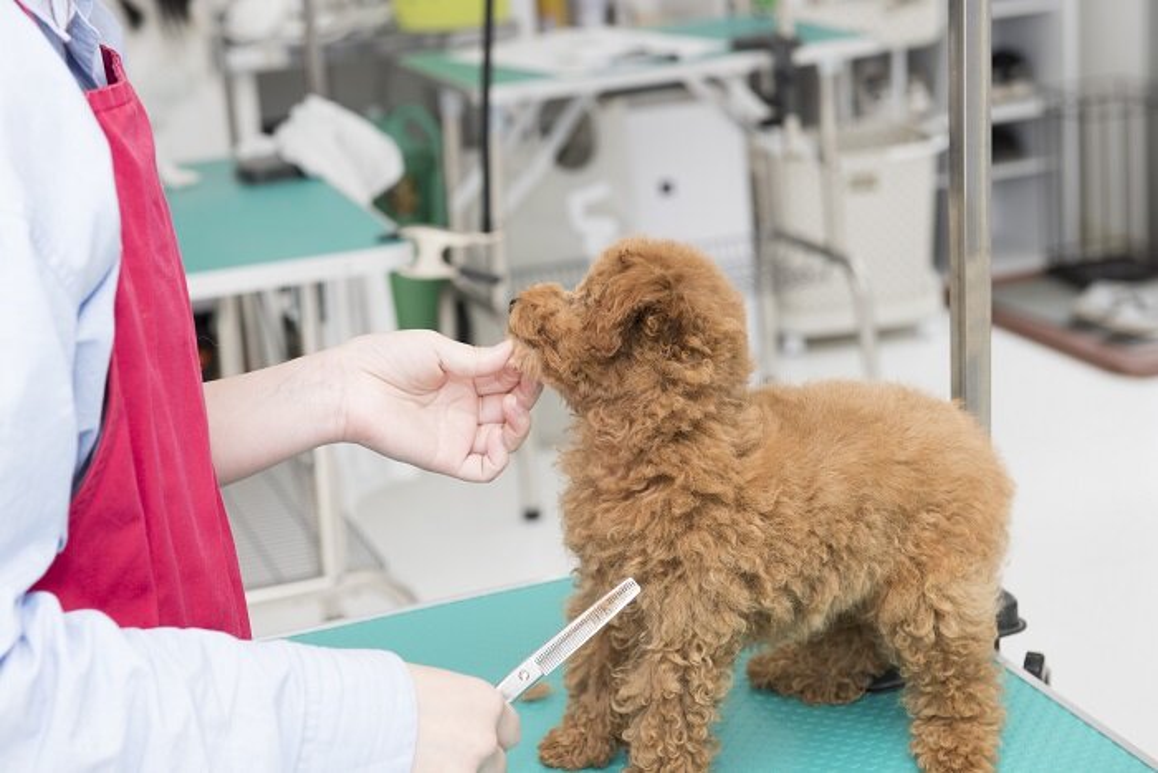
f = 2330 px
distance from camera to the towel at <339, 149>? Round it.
3.31 meters
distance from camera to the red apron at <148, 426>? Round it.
1.67 meters
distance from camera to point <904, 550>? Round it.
1.88 meters
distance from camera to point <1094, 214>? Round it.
4.81 meters
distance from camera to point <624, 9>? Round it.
4.49 meters
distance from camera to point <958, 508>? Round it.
1.89 meters
